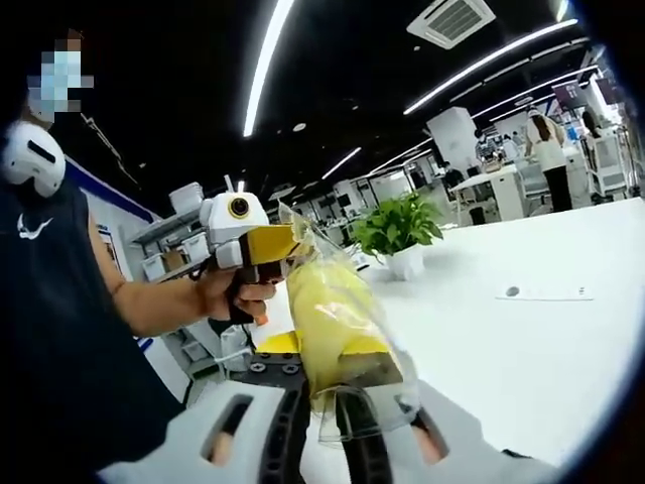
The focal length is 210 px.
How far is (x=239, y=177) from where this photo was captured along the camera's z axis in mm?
4176

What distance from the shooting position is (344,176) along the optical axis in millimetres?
5154

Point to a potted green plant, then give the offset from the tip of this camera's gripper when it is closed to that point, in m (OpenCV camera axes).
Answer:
(401, 232), offset (0.266, -0.078, 0.595)

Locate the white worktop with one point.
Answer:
[545,343]

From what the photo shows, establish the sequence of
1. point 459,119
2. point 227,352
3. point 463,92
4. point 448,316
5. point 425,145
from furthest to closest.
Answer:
point 425,145
point 459,119
point 463,92
point 227,352
point 448,316

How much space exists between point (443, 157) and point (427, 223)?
17.203 feet

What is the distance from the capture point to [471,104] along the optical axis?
3.956 m

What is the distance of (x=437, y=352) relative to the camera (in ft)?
1.177

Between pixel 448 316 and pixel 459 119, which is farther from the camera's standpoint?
pixel 459 119

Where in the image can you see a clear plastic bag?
[338, 323]

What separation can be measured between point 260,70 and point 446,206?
4.559 meters

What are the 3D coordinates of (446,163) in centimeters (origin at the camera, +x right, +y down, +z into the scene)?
(318.2, -193.7, 458.4)

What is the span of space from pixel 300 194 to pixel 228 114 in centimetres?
303.0

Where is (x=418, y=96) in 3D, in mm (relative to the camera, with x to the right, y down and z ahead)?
(1936, -2910, 3300)

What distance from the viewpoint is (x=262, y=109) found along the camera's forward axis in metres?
2.517

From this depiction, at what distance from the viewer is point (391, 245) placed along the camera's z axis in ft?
2.499

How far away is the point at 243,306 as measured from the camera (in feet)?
0.772

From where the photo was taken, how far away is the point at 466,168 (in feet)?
13.802

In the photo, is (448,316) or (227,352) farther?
(227,352)

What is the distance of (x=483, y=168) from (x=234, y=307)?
416.0cm
